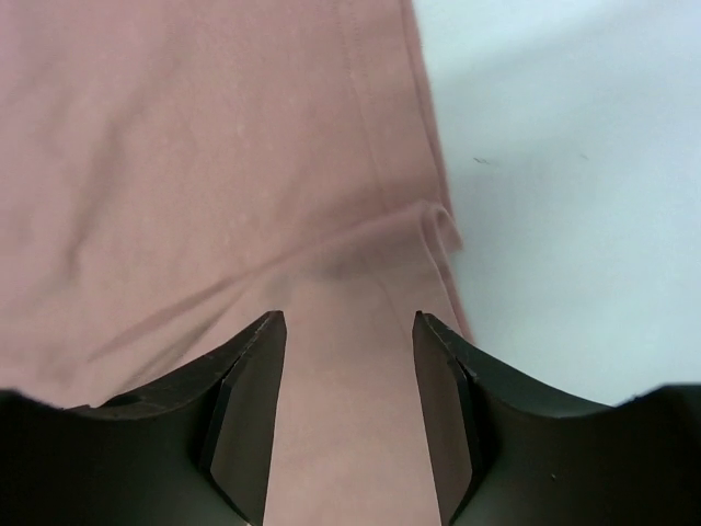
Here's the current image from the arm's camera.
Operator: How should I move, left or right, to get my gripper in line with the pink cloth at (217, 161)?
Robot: left
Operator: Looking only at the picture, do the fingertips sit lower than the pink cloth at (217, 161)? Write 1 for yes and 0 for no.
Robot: 1
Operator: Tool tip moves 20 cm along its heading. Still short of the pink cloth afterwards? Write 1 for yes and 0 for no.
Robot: 0
